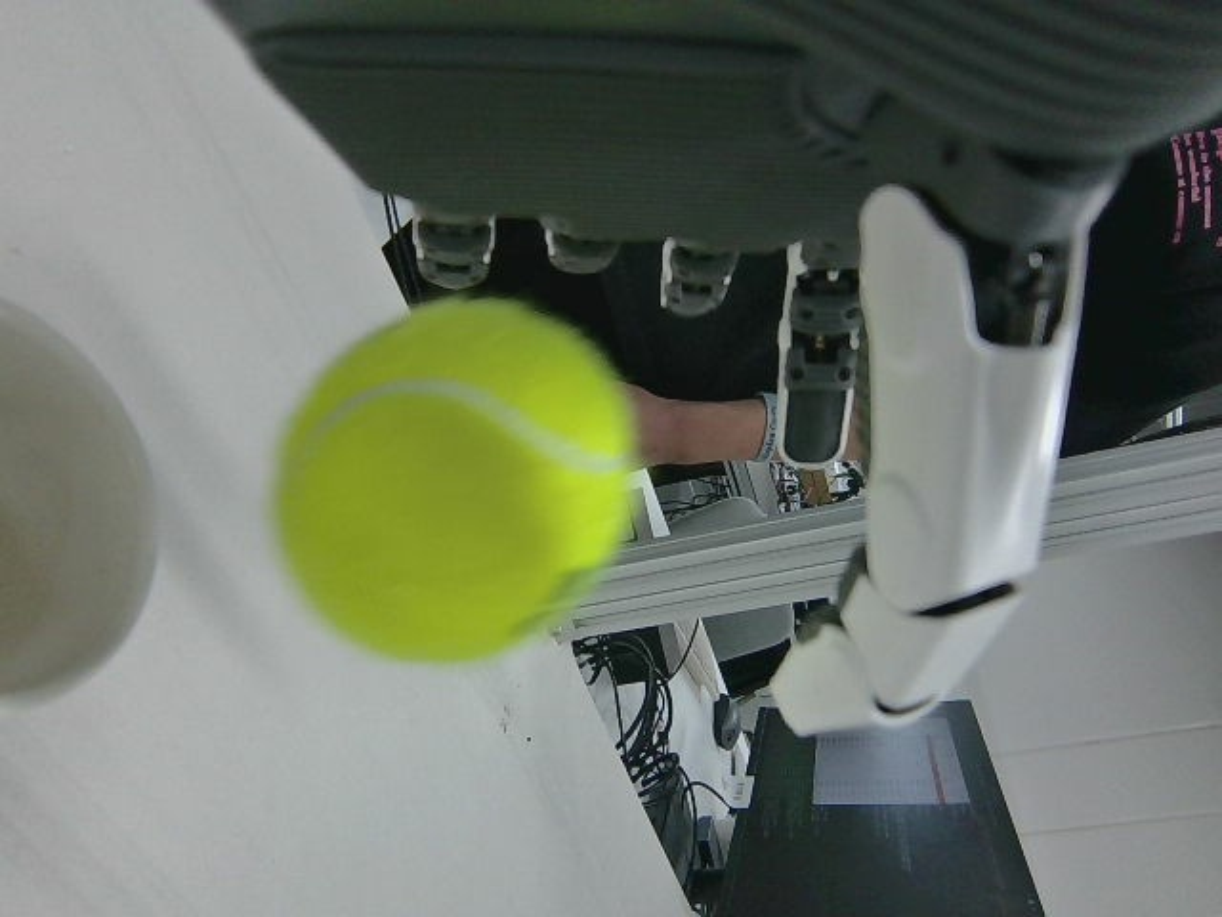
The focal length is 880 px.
Of the pair the cup located at (60,518) and the blurred ball located at (449,488), the one farther out is the cup.
The true width of the blurred ball located at (449,488) is six centimetres.
